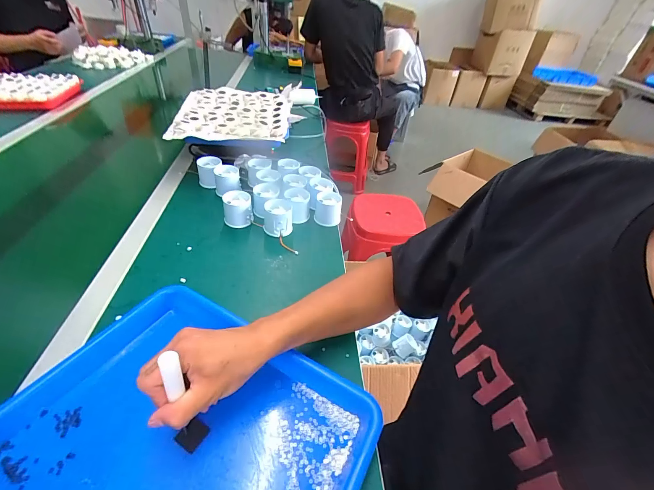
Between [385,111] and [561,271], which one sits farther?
[385,111]

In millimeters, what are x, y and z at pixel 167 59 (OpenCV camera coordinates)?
(-913, -1059, 1732)

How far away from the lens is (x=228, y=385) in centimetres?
29.3

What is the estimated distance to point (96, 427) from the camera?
31.3 cm

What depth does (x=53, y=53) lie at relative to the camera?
4.807 feet

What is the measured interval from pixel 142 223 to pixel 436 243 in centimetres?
52.2

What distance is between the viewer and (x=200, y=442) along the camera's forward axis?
310 mm

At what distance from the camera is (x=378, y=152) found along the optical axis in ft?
6.607

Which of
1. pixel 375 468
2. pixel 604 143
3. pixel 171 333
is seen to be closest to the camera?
pixel 375 468

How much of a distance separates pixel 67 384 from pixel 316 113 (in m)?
1.032

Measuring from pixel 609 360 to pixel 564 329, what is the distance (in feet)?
0.086

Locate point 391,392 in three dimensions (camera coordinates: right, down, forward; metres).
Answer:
(0.147, 0.336, 0.691)

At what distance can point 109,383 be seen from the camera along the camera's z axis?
0.345 metres

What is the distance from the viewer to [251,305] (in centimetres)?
45.5

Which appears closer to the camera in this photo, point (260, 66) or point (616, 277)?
point (616, 277)

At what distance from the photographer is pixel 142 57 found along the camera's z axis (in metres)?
1.489

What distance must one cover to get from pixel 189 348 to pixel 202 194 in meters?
0.470

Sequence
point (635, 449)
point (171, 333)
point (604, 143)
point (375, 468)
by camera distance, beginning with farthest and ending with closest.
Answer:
point (604, 143) > point (171, 333) > point (375, 468) > point (635, 449)

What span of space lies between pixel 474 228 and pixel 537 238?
61mm

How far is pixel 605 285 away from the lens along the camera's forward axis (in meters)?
0.172

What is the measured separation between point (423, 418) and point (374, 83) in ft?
5.626

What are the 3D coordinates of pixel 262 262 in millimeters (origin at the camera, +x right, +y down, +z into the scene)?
(-111, 31, 521)

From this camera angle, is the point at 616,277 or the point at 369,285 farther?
the point at 369,285
